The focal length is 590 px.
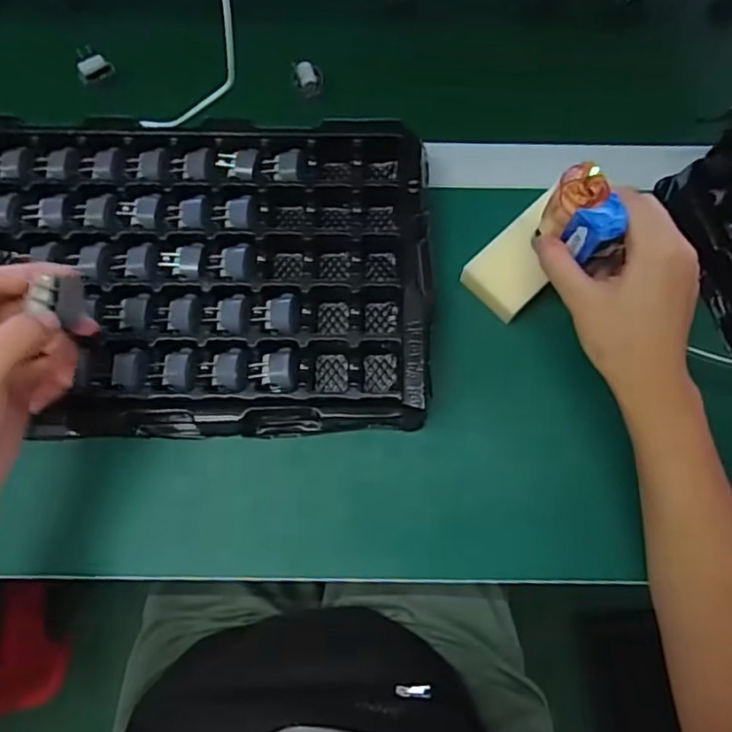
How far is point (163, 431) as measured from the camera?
0.42 m

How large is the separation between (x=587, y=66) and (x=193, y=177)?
391 millimetres

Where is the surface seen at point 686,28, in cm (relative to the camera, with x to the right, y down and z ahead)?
(29.7, -31.3, 52.9)

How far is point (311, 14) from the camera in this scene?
0.52 meters

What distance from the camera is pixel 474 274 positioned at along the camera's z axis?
426 mm

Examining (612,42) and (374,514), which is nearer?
(374,514)

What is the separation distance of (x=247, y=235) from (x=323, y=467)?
6.70 inches

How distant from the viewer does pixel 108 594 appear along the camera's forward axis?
1.06 meters

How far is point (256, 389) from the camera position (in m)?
0.38

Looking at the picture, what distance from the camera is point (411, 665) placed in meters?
0.46

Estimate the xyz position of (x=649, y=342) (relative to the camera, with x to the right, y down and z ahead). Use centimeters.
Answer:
(17.0, -1.4, 35.0)

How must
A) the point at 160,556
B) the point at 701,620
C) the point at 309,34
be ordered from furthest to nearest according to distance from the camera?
the point at 309,34 → the point at 160,556 → the point at 701,620

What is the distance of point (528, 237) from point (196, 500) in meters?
0.30

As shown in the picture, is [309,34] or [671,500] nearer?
[671,500]

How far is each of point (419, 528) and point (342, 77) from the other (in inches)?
16.31

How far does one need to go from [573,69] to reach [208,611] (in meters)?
0.60

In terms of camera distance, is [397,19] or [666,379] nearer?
[666,379]

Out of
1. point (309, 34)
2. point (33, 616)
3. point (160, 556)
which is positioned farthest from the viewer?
point (33, 616)

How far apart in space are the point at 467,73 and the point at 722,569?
18.54 inches

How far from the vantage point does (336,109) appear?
56.8cm

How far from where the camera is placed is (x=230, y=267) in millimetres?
408

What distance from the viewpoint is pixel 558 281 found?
378mm

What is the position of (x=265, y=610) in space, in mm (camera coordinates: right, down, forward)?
(-89, 218, 543)
